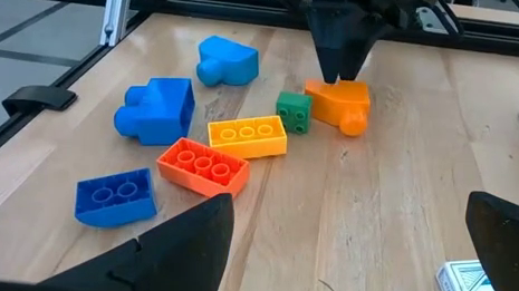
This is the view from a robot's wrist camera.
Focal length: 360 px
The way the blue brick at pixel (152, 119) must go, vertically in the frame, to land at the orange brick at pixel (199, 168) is down.
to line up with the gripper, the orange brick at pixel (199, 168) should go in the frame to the right.
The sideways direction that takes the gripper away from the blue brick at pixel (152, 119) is right.
